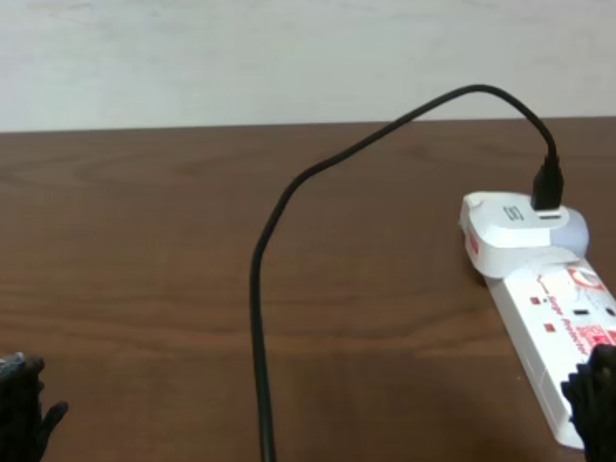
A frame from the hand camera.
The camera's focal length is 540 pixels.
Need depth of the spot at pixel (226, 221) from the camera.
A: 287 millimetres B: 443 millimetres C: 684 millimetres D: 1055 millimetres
B
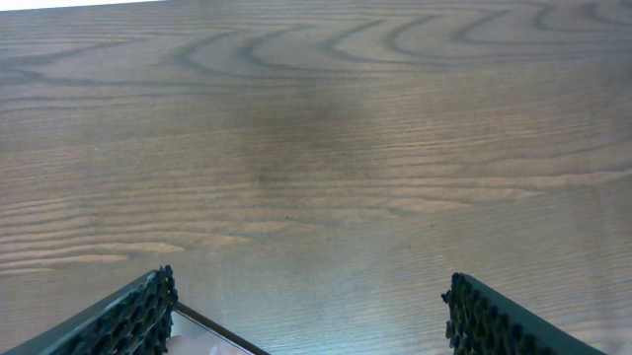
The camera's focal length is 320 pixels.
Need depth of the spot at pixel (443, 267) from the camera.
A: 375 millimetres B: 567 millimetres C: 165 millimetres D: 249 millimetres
A
